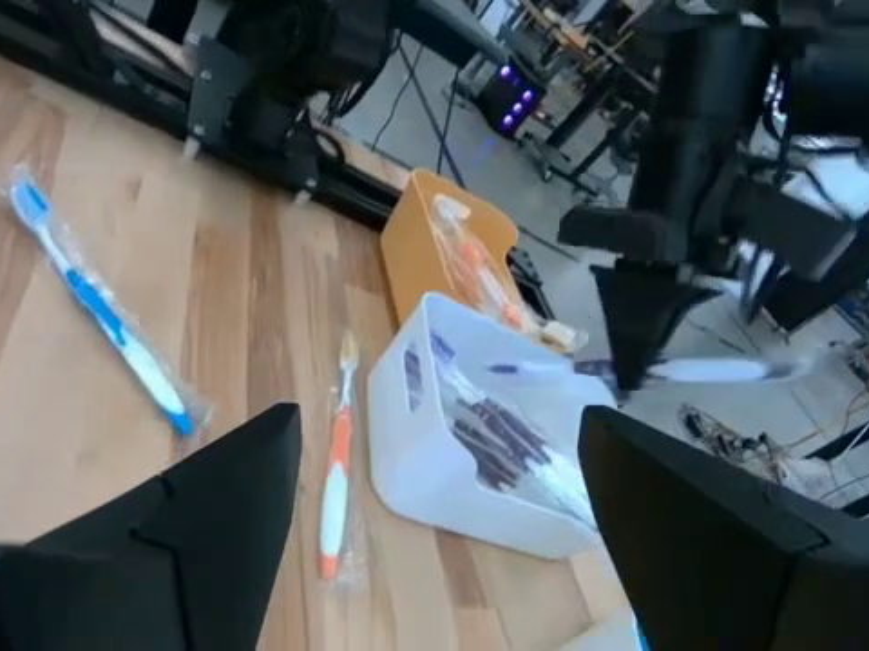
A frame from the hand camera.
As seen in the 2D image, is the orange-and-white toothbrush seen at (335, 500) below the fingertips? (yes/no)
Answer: yes
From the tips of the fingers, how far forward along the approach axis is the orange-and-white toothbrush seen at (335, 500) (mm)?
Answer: roughly 192 mm
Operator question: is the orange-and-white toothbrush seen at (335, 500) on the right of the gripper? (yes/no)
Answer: no
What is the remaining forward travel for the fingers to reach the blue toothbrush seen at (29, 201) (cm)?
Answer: roughly 25.2 cm
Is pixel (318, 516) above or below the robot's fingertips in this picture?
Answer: below
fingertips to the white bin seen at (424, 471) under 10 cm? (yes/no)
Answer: no
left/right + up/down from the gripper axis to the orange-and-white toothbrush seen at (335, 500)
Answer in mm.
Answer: left 40 mm, down 160 mm
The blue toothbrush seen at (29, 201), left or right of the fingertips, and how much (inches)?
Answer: left 8.7 in
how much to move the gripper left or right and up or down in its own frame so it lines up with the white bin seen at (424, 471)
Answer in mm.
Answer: right 12 mm, down 143 mm
